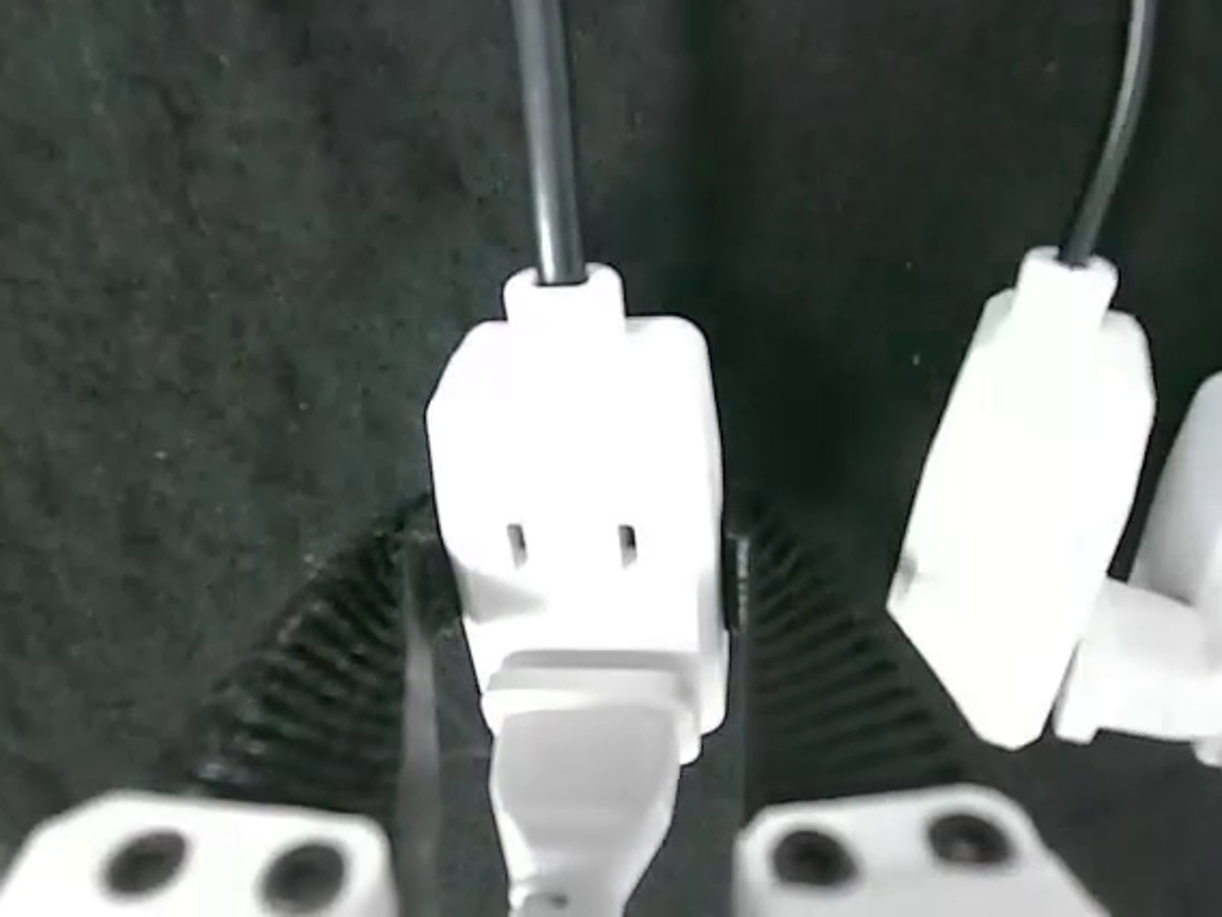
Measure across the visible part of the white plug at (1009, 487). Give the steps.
Physical span ≈ 2.3 cm
Opposite edges: (927, 457), (1121, 528)
Span in the image = √((1121 − 927)² + (528 − 457)²) = 207 px
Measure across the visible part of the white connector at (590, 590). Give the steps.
Physical span ≈ 2.9 cm
Opposite edges: (463, 603), (718, 579)
Span in the image = √((718 − 463)² + (603 − 579)²) = 256 px
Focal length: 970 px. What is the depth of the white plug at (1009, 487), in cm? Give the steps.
Distance from the camera = focal length × physical span / span in the image = 970 × 2.3 / 207 = 10.8 cm
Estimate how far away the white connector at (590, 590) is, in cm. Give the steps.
Distance from the camera = focal length × physical span / span in the image = 970 × 2.9 / 256 = 11.0 cm
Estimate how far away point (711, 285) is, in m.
0.125
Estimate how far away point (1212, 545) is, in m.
0.119
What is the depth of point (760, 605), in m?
0.109
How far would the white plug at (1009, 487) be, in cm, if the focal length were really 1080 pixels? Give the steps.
Distance from the camera = focal length × physical span / span in the image = 1080 × 2.3 / 207 = 12.0 cm
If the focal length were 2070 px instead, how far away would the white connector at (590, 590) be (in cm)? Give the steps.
Distance from the camera = focal length × physical span / span in the image = 2070 × 2.9 / 256 = 23.4 cm
